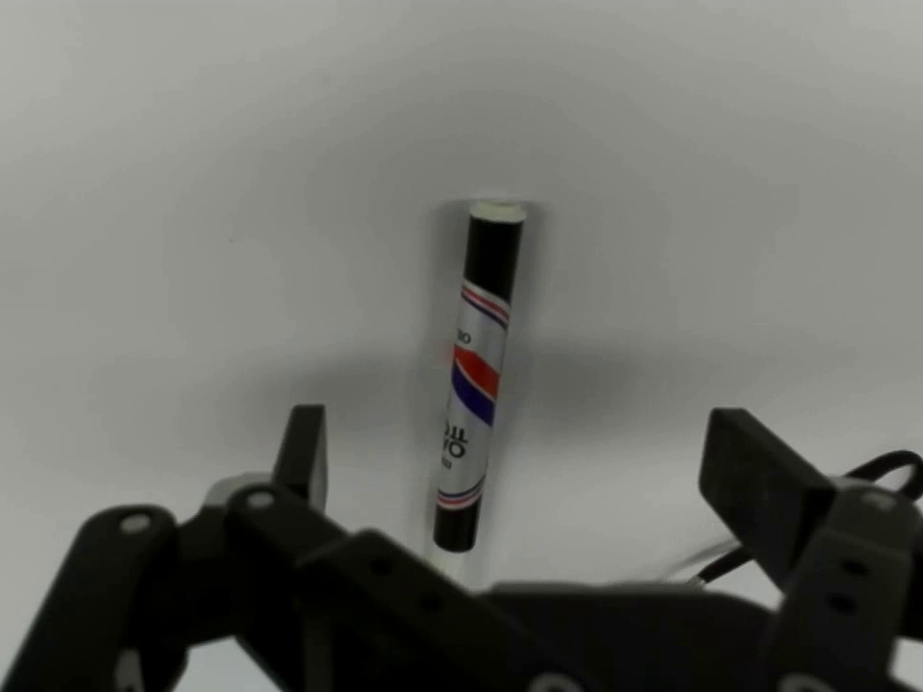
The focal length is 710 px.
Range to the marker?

Somewhere near 20.0cm.

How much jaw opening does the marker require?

I'd estimate 1.5cm.

